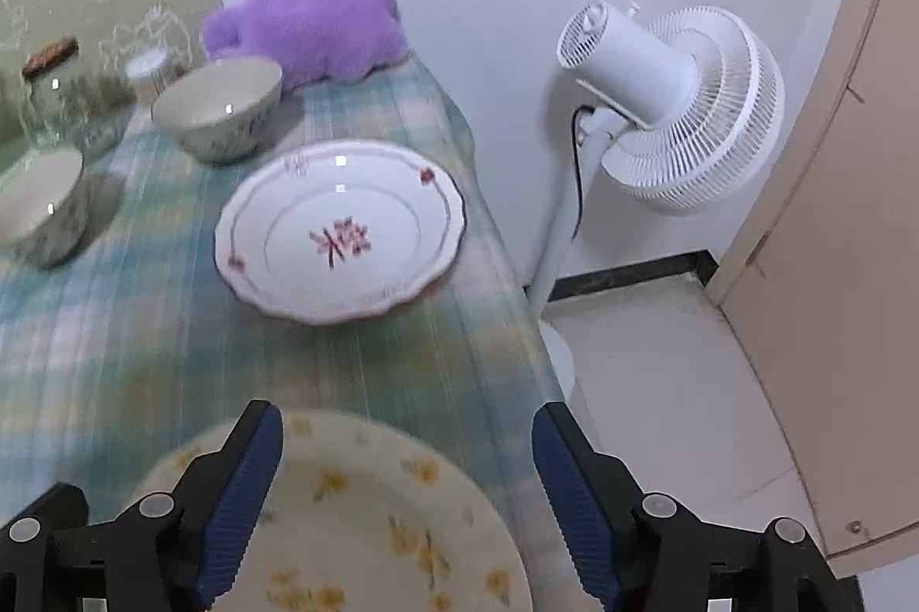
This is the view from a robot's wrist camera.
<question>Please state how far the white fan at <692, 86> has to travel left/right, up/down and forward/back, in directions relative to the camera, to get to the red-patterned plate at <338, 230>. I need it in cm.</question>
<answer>left by 38.6 centimetres, then down by 19.3 centimetres, then back by 9.6 centimetres</answer>
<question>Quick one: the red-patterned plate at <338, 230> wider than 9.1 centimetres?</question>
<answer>yep</answer>
